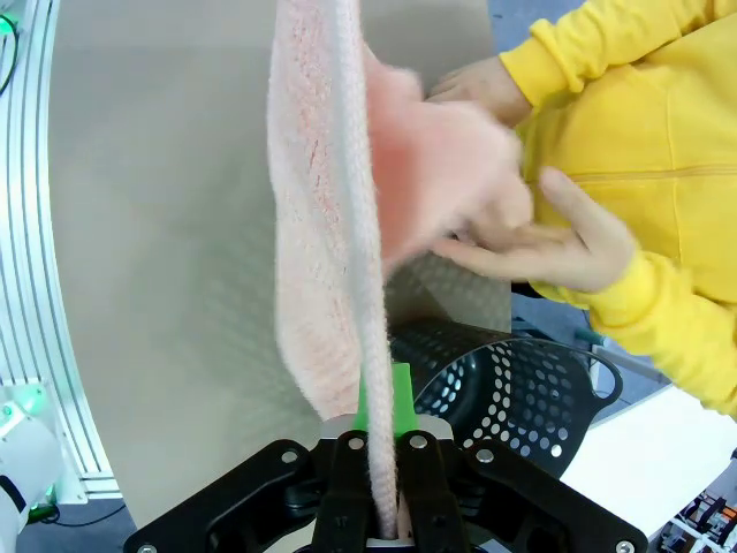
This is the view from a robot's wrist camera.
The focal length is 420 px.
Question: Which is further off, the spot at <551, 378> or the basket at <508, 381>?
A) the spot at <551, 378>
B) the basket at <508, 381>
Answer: B

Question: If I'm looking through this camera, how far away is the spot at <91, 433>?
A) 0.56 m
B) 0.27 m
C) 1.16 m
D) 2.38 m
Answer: A

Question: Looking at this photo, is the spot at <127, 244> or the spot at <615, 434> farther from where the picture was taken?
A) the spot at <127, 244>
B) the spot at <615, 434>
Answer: B

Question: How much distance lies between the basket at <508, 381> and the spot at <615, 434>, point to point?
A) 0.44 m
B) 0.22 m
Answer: A

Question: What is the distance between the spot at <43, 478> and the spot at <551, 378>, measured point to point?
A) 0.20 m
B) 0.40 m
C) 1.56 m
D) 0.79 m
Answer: D

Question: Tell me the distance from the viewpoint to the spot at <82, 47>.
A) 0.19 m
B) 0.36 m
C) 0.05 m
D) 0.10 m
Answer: B

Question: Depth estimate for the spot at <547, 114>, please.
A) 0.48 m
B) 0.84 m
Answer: A

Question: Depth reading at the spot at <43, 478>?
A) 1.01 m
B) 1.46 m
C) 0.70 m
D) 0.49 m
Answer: D

